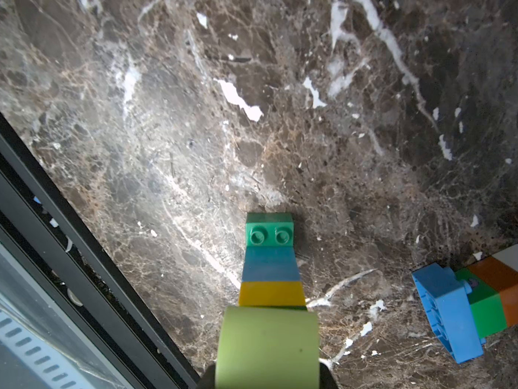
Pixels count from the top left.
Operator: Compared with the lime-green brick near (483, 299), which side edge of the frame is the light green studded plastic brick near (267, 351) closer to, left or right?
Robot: left
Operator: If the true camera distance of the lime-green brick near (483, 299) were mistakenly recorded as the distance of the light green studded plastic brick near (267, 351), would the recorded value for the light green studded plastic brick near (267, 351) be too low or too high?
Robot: too high
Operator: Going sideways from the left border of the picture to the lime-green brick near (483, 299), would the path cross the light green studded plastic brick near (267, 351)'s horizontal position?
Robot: yes
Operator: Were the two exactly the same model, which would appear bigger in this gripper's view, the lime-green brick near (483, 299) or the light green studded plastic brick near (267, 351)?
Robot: the light green studded plastic brick
